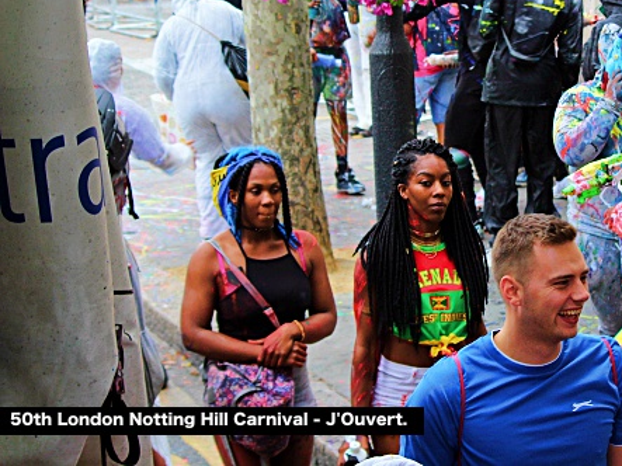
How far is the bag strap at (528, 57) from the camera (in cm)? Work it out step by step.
Endpoints: (500, 30), (551, 47)
Actual span ~ 35.6 cm
Span in pixels = sqrt((551 - 500)**2 + (47 - 30)**2) = 54 px
Focal length ~ 1410 px
Depth = focal length * actual span / span in pixels = 1410 * 35.6 / 54 = 929.6 cm
